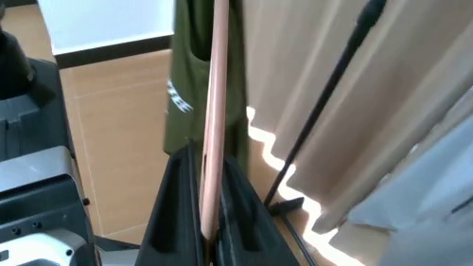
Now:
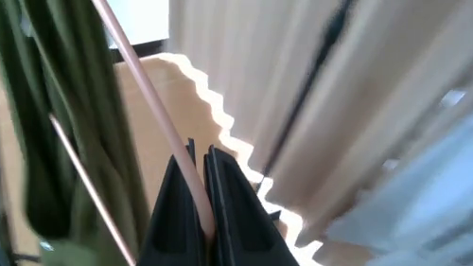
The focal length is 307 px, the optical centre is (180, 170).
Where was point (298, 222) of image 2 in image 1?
[317, 209]
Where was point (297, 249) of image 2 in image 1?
[314, 234]
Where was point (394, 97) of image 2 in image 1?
[424, 82]
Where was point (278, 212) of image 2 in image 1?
[301, 198]
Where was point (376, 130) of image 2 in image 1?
[404, 115]
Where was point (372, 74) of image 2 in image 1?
[403, 60]
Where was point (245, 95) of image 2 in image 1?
[273, 83]
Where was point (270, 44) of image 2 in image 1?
[302, 33]
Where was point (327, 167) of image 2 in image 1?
[352, 153]
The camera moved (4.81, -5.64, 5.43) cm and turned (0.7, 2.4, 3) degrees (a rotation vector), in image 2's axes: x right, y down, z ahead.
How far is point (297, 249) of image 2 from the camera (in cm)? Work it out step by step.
Match in image 1: (314, 234)
Lens distortion: small
Corrected for the turn = (314, 234) rotated by (-0.7, -2.4, -3) degrees = (302, 230)
Shift in y = 230 - 249 = -19 px
Pixels from centre = 230 - 170 = 60 px
Depth = (focal length · move down - pixels from centre · move ahead) / shift = (307 · (-5.64) - 60 · 5.43) / (-19) = (-1731.48 - 325.8) / (-19) = -2057.28 / (-19) = 108.3 cm
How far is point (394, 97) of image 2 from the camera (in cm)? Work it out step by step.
Match in image 1: (424, 82)
Lens distortion: small
Corrected for the turn = (424, 82) rotated by (-0.7, -2.4, -3) degrees = (398, 77)
Shift in y = 77 - 97 = -20 px
Pixels from centre = 77 - 170 = -93 px
Depth = (focal length · move down - pixels from centre · move ahead) / shift = (307 · (-5.64) - (-93) · 5.43) / (-20) = (-1731.48 - (-504.99)) / (-20) = -1226.49 / (-20) = 61.3 cm
